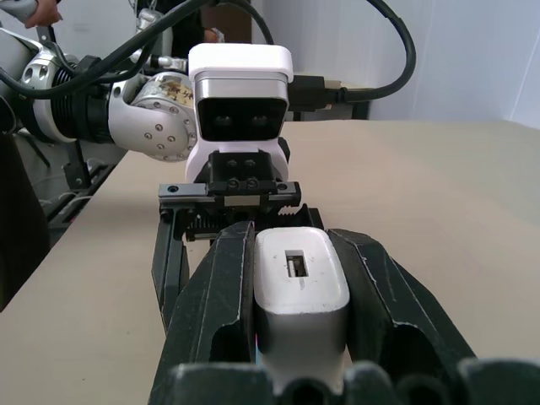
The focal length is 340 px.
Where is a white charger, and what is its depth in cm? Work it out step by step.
Pixel: (300, 288)
Endpoints: (257, 311), (345, 309)
Span in pixels = √((345 − 257)² + (311 − 309)²) = 88 px
Physical span ≈ 1.9 cm
Depth = focal length × physical span / span in pixels = 340 × 1.9 / 88 = 7.3 cm
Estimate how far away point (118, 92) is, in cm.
24.2
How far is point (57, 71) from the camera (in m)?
0.25
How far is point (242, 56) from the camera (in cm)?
14.4
